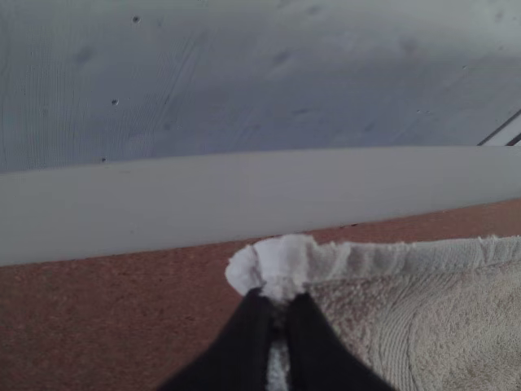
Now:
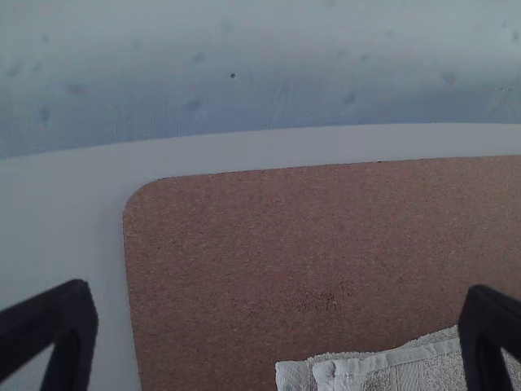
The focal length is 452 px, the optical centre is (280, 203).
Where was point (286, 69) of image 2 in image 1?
[206, 17]
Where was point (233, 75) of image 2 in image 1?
[136, 18]
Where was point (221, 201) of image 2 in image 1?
[93, 321]
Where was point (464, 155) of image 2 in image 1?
[461, 207]
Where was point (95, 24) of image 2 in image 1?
out of view
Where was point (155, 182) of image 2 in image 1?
out of view
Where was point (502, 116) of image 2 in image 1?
[452, 97]
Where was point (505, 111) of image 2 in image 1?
[457, 91]
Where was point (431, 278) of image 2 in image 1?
out of view
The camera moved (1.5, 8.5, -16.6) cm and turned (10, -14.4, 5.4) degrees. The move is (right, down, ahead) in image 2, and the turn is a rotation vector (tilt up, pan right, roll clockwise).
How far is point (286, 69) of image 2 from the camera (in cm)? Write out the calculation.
Match in image 1: (206, 17)
Lens distortion: too large to triangulate
Estimated depth ≈ 68.5 cm
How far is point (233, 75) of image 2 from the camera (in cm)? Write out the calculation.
Match in image 1: (136, 18)
Lens distortion: too large to triangulate
Estimated depth ≈ 66.9 cm
